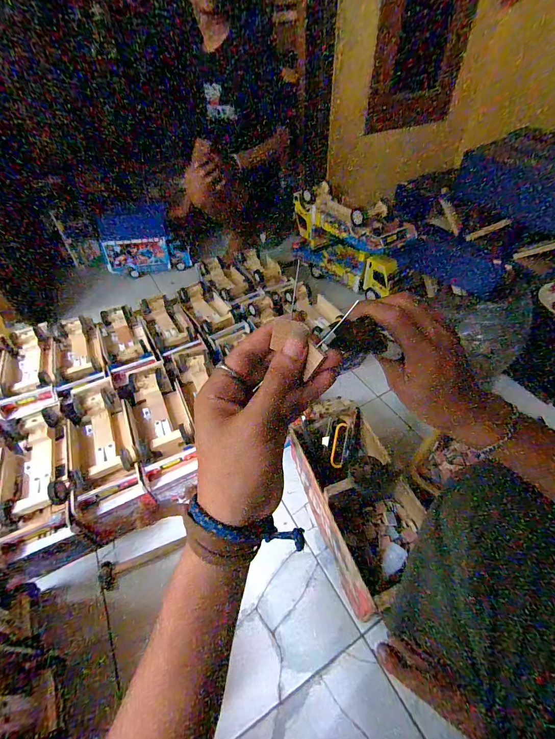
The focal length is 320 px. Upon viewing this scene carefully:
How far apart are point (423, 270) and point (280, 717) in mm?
1182

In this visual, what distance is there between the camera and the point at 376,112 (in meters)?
1.095

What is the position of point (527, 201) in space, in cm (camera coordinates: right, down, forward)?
(63.5, -42.8, 82.0)

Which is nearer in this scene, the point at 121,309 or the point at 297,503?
the point at 297,503

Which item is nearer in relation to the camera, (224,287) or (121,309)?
(121,309)

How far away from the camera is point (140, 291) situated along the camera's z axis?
1.346 meters

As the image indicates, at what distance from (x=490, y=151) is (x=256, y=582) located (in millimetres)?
1215

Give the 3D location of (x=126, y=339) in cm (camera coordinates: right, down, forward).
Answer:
(-45.4, -9.1, 97.4)

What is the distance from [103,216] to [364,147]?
3.252ft

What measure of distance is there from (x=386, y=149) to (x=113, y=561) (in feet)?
4.804

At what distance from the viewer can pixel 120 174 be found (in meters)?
1.185

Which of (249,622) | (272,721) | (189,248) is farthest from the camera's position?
(189,248)

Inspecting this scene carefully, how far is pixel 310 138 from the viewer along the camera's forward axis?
3.797ft

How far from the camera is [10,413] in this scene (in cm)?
79.8

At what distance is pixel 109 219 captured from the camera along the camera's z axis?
1218 mm

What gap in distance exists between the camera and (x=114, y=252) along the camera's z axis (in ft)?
4.148

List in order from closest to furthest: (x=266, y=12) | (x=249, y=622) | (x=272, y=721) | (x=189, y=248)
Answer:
1. (x=272, y=721)
2. (x=249, y=622)
3. (x=266, y=12)
4. (x=189, y=248)

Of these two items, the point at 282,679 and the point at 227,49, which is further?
the point at 227,49

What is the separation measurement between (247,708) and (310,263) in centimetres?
127.5

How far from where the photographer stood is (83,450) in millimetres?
735

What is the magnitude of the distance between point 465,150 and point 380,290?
0.454 meters

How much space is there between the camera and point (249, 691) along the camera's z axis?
538 mm

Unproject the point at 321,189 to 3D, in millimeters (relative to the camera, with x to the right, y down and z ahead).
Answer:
(169, -691, 1241)
